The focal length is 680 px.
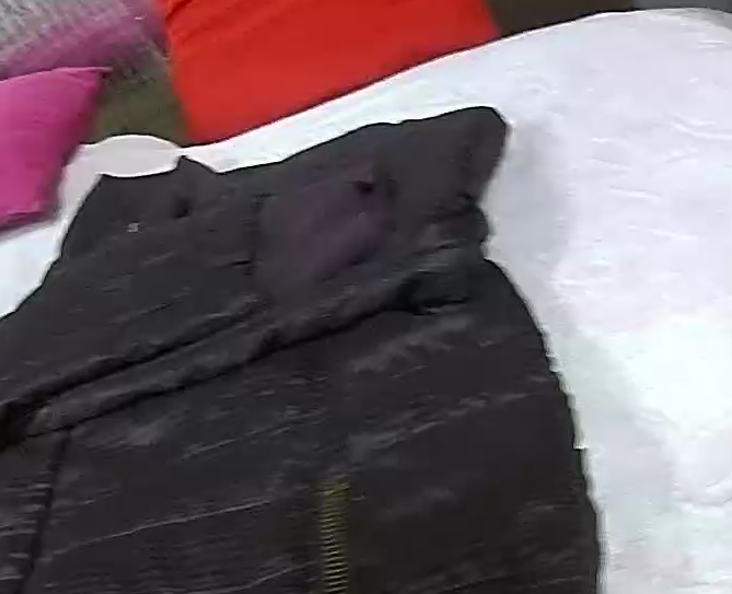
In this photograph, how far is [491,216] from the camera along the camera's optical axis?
38.9 centimetres

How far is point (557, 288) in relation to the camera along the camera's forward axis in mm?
319

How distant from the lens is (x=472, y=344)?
27.5cm

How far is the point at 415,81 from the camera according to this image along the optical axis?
65.2cm

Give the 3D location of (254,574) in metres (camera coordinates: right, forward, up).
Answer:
(-0.040, 0.228, -0.101)

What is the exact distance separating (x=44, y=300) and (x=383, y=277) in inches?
10.52

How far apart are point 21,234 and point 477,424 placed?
21.62 inches

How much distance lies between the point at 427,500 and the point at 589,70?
1.424 feet

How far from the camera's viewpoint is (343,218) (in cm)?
35.9

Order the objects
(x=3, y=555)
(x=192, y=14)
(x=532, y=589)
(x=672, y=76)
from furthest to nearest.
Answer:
(x=192, y=14) > (x=672, y=76) > (x=3, y=555) > (x=532, y=589)

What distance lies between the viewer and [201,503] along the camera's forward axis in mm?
268

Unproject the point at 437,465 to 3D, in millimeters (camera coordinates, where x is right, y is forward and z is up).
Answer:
(26, 232, -58)

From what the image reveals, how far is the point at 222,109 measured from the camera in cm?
75.6

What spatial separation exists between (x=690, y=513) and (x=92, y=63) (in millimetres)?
1003

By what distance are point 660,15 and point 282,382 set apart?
1.801 ft

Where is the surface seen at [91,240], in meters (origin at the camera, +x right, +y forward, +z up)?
(-0.246, 0.578, 0.059)

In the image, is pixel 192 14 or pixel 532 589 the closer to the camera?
pixel 532 589

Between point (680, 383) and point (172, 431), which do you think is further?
point (172, 431)

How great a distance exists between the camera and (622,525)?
21.3cm

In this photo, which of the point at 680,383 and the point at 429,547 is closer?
the point at 429,547

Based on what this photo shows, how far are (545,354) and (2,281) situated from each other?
21.81 inches

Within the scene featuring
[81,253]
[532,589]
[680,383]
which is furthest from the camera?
[81,253]

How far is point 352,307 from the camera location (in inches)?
12.38
